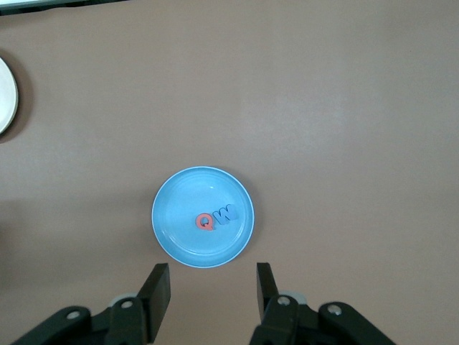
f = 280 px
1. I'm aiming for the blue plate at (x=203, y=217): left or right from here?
left
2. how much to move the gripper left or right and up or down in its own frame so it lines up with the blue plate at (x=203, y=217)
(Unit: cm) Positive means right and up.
[-4.0, -7.1]
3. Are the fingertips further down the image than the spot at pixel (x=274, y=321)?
no
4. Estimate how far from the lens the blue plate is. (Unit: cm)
54.9
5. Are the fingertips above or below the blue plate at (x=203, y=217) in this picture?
below
